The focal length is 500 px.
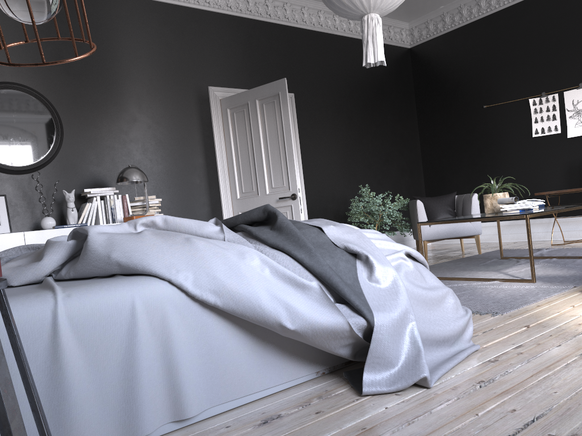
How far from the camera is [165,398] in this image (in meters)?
1.84

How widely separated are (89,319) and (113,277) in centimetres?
27

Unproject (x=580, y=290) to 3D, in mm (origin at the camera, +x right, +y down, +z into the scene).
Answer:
(2052, 443, 3578)

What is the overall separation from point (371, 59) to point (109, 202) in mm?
3022

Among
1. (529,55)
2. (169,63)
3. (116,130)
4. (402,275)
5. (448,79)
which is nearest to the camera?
(402,275)

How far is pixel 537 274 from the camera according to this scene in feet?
14.5

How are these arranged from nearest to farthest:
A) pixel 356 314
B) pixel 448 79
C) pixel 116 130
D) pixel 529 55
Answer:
pixel 356 314, pixel 116 130, pixel 529 55, pixel 448 79

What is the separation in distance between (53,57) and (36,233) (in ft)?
6.63

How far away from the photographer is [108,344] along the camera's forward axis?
173 cm

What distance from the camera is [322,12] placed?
763cm

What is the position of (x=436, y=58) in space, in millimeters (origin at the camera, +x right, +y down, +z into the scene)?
(2469, -2892, 8569)

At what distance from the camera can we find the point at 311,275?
214 cm

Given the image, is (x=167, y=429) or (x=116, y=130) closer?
(x=167, y=429)

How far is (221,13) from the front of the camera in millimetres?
6607

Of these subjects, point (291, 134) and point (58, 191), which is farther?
point (291, 134)

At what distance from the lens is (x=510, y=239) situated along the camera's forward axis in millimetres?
7815

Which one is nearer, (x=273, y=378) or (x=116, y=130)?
(x=273, y=378)

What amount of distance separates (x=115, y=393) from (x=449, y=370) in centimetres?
137

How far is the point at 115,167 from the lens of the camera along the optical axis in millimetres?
5640

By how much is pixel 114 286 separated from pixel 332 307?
0.83m

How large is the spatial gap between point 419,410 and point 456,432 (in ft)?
0.70

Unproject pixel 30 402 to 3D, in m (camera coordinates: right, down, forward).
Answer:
(-0.64, 0.43, 1.25)

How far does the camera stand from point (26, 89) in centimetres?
508
